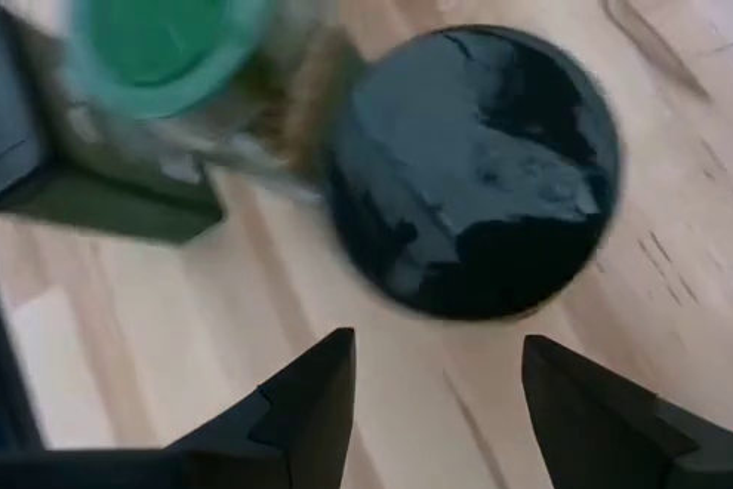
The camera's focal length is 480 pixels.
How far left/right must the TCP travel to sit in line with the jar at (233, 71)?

4.0 cm left.

